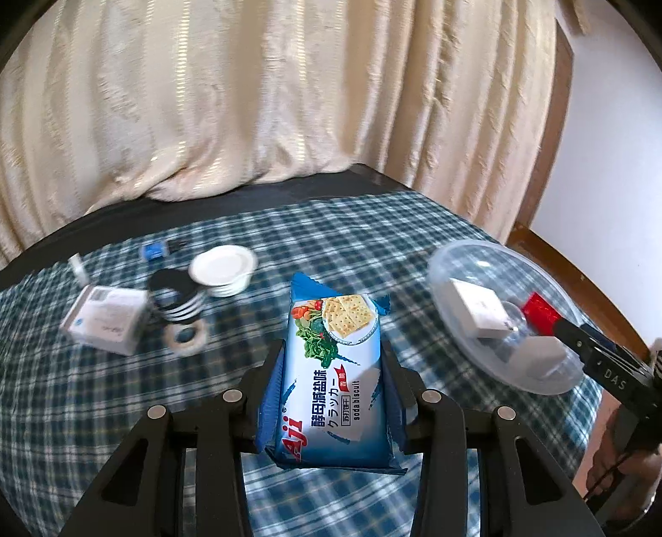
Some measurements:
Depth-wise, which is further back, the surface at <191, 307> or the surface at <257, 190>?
The surface at <257, 190>.
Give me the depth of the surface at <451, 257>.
292 millimetres.
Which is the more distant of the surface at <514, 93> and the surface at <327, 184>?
The surface at <514, 93>.
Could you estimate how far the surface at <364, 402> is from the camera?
90 millimetres.
